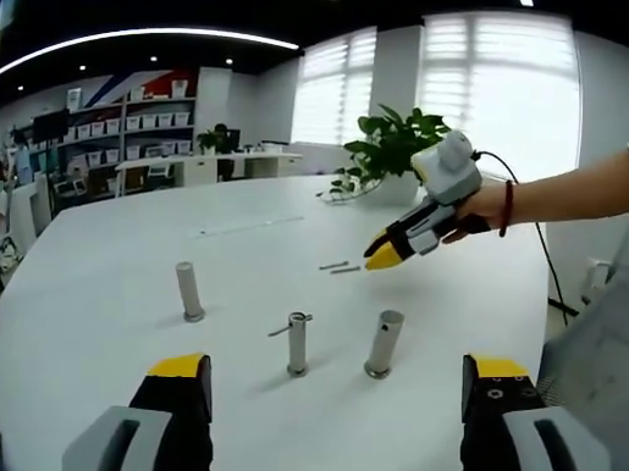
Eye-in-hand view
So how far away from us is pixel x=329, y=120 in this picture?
3.50 m.
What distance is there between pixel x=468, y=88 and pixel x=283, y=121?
3.25 m.
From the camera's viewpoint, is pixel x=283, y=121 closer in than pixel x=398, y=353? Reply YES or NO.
NO.
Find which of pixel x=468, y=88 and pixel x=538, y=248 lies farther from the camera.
Pixel x=468, y=88.
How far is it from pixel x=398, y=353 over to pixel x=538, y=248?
0.71 m.
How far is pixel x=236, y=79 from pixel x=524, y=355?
5.93 m.
